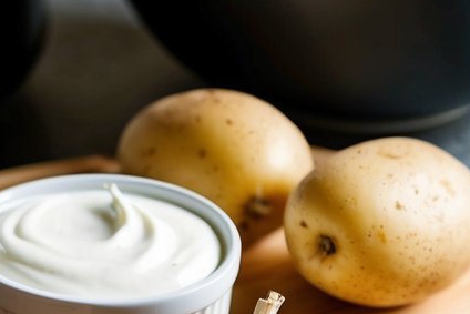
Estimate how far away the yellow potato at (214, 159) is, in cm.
74.5
